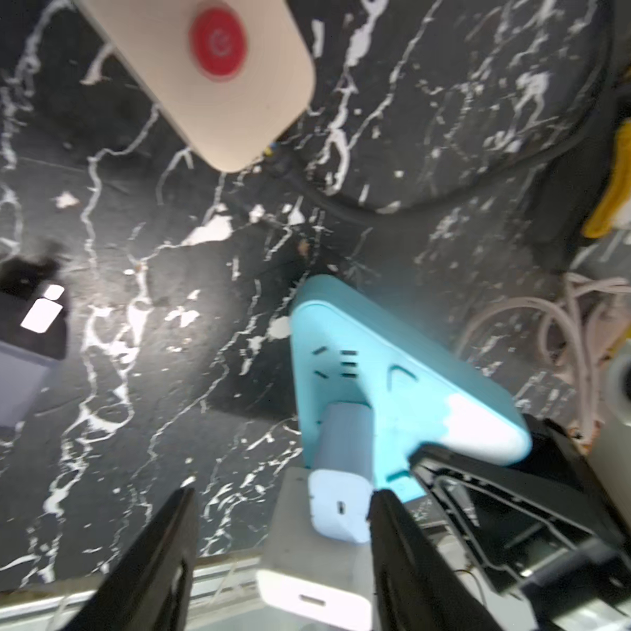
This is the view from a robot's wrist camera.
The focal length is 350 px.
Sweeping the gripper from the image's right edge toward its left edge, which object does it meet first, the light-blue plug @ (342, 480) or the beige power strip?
the light-blue plug
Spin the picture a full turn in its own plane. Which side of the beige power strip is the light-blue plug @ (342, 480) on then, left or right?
right
